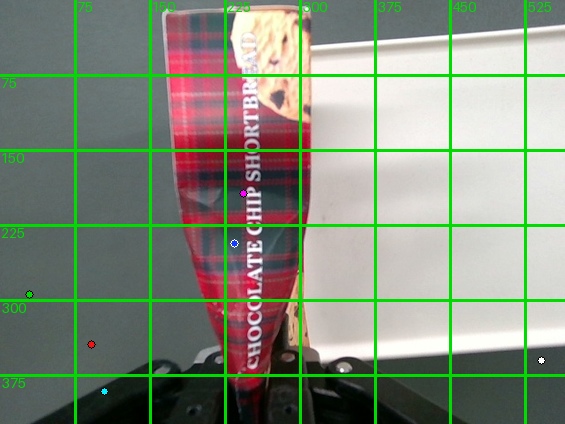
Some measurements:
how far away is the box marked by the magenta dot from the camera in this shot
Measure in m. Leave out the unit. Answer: 0.086
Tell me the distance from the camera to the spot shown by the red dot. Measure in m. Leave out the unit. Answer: 0.287
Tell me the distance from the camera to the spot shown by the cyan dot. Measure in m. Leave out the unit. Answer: 0.099
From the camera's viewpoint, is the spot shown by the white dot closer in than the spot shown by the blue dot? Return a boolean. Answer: False
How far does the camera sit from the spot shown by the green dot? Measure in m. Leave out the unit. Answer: 0.271
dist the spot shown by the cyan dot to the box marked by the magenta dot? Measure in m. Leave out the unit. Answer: 0.072
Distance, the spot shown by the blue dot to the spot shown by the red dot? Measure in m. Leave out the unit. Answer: 0.270
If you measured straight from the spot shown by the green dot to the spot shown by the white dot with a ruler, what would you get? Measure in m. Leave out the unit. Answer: 0.434
